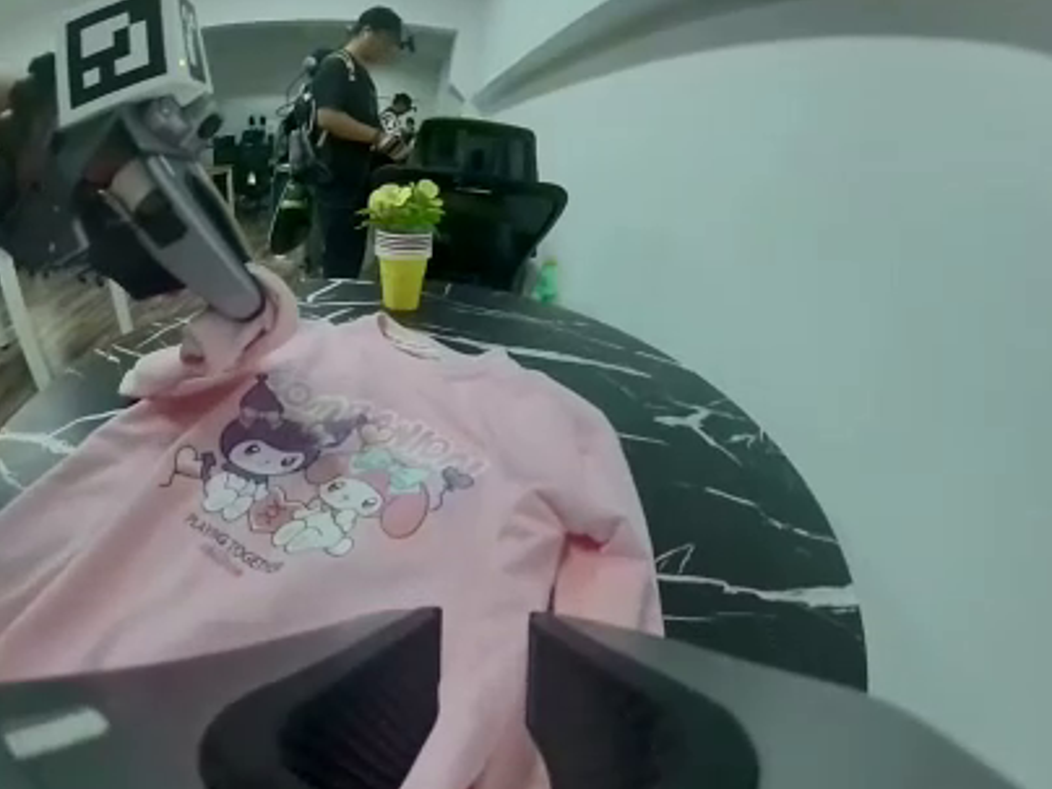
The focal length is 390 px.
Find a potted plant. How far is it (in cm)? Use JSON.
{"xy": [407, 212], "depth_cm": 45.8}
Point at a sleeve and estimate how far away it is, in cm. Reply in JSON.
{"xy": [608, 574], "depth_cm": 19.1}
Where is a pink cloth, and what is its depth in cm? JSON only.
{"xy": [355, 472], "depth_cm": 26.0}
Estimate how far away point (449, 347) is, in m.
0.453
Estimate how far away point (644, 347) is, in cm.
53.9
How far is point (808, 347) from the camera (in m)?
0.571
